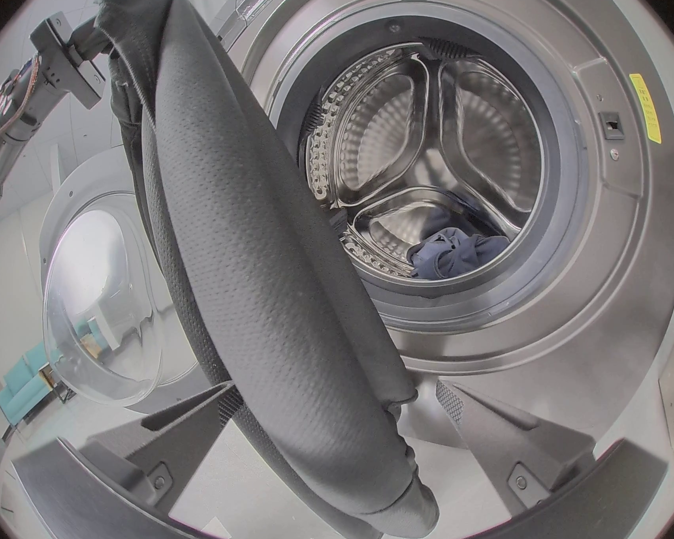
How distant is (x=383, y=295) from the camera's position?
0.854ft

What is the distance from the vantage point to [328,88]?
0.220m

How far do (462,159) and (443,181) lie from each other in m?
0.060

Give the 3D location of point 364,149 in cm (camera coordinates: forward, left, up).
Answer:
(45.3, -6.6, 28.9)

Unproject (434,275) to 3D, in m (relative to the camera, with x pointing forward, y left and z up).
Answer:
(0.272, -0.137, -0.008)

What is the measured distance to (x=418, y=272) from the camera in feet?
1.032

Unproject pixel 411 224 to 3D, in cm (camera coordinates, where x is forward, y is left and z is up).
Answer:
(48.7, -18.4, 11.2)

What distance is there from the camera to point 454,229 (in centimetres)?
37.1

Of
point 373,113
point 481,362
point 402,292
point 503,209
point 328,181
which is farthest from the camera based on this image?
point 328,181

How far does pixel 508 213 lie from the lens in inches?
13.20

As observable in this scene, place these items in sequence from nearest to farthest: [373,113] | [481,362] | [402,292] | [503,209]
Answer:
[481,362] → [402,292] → [503,209] → [373,113]

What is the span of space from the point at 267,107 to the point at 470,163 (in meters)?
0.366

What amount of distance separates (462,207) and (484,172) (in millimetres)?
85

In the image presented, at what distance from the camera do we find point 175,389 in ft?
0.796

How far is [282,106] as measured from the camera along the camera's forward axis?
18.7cm

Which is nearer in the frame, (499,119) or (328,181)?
(499,119)

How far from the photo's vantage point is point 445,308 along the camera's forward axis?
0.631ft

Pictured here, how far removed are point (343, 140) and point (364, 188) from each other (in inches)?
5.29

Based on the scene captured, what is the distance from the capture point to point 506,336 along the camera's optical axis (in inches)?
6.29

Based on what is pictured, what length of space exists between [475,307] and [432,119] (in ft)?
1.237

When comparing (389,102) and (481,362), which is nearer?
(481,362)

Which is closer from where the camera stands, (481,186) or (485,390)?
(485,390)

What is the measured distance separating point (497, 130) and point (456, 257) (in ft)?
0.964
